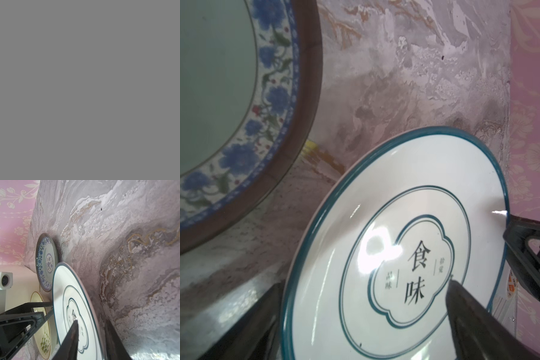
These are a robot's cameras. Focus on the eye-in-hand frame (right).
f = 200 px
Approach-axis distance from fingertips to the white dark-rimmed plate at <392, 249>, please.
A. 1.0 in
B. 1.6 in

B. 1.6 in

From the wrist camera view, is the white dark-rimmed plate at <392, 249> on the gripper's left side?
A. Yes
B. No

B. No

